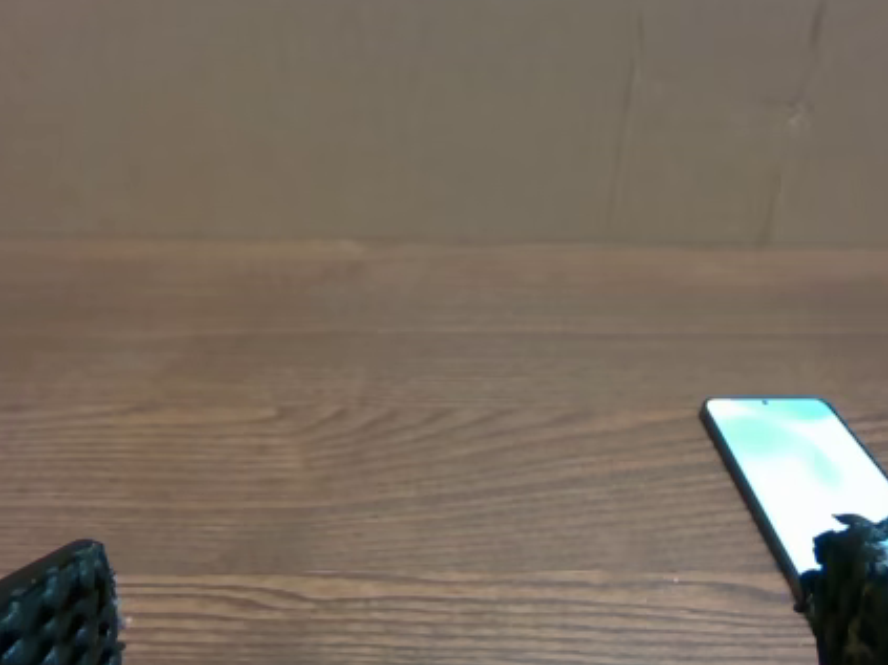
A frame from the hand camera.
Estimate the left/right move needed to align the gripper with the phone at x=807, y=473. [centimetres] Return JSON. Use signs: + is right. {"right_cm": 18.4}
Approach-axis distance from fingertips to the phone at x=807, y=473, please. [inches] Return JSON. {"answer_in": 8.3}
